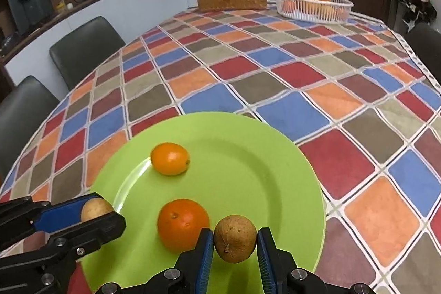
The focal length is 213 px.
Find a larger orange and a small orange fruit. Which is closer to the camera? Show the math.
Larger orange: at (183, 224), depth: about 13.9 cm
Small orange fruit: at (169, 158), depth: about 18.2 cm
Comparison: 13.9 < 18.2
Answer: larger orange
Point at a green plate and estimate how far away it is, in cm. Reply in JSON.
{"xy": [266, 160], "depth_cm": 18.7}
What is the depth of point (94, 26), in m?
0.671
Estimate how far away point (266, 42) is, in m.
0.372
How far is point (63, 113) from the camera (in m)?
0.340
